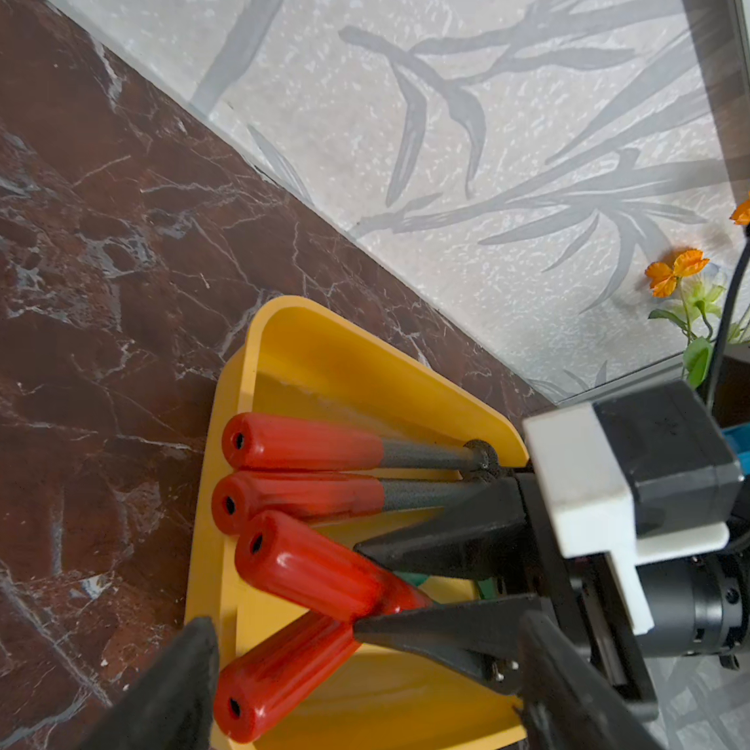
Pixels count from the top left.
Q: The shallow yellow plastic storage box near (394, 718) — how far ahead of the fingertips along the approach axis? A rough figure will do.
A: 4in.
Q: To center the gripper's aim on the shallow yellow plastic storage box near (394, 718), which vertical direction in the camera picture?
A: Down.
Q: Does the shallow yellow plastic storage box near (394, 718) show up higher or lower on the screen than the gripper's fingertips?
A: Lower.
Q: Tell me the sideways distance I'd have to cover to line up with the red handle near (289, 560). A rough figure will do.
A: 1in left.
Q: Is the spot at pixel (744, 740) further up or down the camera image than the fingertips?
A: Down.
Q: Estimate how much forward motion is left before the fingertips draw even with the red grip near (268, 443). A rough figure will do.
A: 4in.
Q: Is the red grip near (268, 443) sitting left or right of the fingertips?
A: Left.
